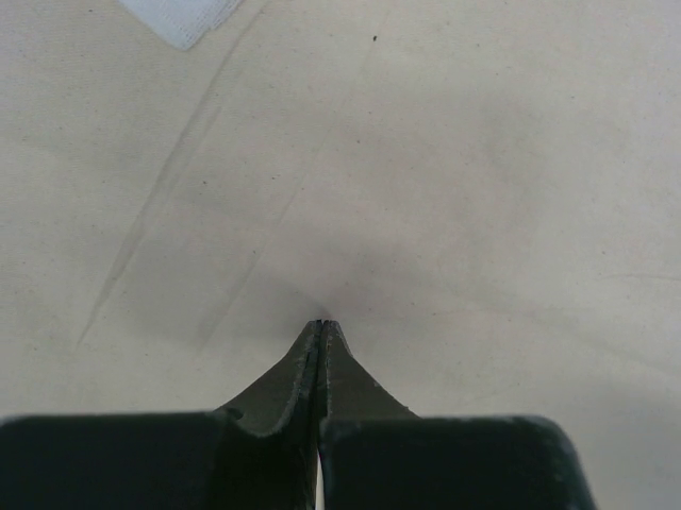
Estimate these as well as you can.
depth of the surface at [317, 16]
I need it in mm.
118 mm
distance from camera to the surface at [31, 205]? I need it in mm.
131 mm
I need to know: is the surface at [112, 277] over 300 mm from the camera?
no
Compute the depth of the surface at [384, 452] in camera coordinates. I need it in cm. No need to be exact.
3 cm
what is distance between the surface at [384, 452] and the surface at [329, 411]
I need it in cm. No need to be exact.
4 cm
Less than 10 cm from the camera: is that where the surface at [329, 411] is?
yes
